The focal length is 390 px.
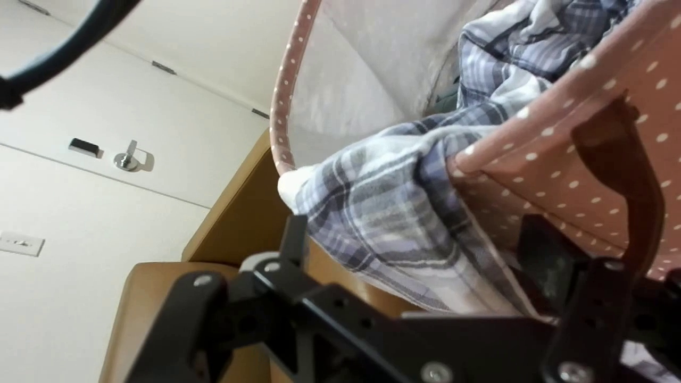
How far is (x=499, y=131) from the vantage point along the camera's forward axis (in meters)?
0.16

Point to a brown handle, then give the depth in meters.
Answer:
[632, 180], 0.148 meters

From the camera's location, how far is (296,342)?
100 millimetres

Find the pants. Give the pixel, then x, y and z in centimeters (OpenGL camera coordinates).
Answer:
[389, 207], at (2.3, -0.7, -18.9)

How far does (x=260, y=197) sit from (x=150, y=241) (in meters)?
0.62

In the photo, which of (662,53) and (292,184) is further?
(292,184)

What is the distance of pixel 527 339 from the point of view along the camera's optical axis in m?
0.09

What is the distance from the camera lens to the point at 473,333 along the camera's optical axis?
0.09 metres

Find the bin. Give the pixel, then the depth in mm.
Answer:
(564, 109), 148 mm

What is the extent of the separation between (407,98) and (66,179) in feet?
4.86

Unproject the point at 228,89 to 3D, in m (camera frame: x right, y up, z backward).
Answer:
(-0.728, 0.660, -2.488)

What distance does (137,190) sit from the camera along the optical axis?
63.95 inches

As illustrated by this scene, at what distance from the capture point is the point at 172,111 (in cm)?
207.7

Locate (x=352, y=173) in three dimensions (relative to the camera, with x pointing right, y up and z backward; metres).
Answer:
(0.005, 0.010, -0.206)

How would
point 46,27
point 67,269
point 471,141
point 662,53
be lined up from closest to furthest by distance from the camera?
point 662,53 → point 471,141 → point 67,269 → point 46,27

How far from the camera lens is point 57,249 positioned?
1286mm

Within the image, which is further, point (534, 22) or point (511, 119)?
point (534, 22)

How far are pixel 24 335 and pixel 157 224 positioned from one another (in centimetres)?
57.9

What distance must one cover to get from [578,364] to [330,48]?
0.41 meters

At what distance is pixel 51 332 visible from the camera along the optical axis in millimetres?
1130
